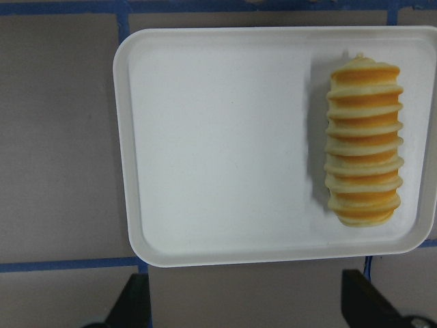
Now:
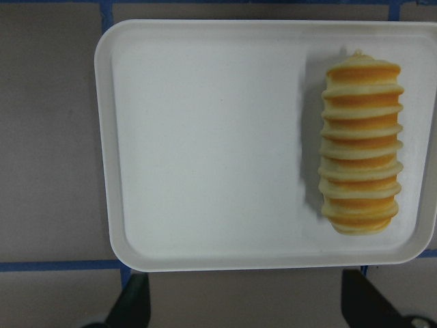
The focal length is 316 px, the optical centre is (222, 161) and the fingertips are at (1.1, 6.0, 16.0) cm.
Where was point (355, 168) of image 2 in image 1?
[359, 164]
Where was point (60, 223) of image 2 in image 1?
[80, 223]
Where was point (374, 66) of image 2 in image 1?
[375, 68]
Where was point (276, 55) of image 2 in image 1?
[283, 59]
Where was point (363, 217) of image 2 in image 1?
[368, 210]
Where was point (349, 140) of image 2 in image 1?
[353, 137]
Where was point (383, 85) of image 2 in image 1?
[384, 86]
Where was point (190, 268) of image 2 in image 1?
[204, 263]
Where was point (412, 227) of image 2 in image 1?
[413, 218]
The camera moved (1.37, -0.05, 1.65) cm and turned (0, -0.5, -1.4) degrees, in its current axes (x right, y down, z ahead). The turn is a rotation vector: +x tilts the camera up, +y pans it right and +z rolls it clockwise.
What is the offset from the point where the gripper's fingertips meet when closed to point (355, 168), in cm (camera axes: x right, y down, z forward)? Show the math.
Match in image 1: (359, 164)
Lens distortion: small
Without the rotation = (359, 164) rotated by (0, 0.5, 1.4) degrees = (362, 167)
Shift in x = 362 - 355 = 7 px, too small to triangulate
Estimated depth: about 25.6 cm
Right of the camera = (x - centre x) * depth / focal length = (355 - 222) * 25.6 / 316 = 10.8 cm
Down from the camera = (y - centre y) * depth / focal length = (168 - 161) * 25.6 / 316 = 0.6 cm
From the fingertips = (right, down, depth) - fingertips = (10.8, 0.6, 25.6) - (1.1, 6.0, 16.0) = (9.7, -5.4, 9.6) cm
Between the fingers? no
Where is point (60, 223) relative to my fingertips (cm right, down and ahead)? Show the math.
Match in image 1: (80, 223)
Lens distortion: small
Without the rotation = (80, 223) rotated by (0, 0.5, 1.4) degrees = (82, 219)
Shift in x = 82 - 60 = 22 px
Pixels from centre = 82 - 222 = -140 px
Depth = (focal length * move right - pixels from centre * move ahead) / shift = (316 * 1.37 - (-140) * 1.65) / 22 = (432.92 - (-231)) / 22 = 663.92 / 22 = 30.2 cm
Right of the camera = (x - centre x) * depth / focal length = (60 - 222) * 30.2 / 316 = -15.5 cm
Down from the camera = (y - centre y) * depth / focal length = (223 - 161) * 30.2 / 316 = 5.9 cm
From the fingertips = (right, down, depth) - fingertips = (-15.5, 5.9, 30.2) - (1.1, 6.0, 16.0) = (-16.6, -0.1, 14.2) cm
Between the fingers? no
